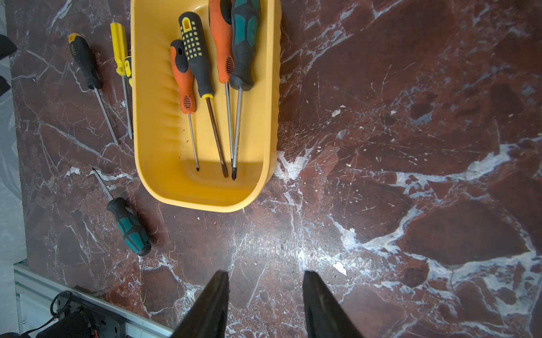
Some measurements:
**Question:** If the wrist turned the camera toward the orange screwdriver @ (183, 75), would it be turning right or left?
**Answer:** Left

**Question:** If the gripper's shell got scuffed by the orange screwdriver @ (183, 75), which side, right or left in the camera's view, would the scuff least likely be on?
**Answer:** Right

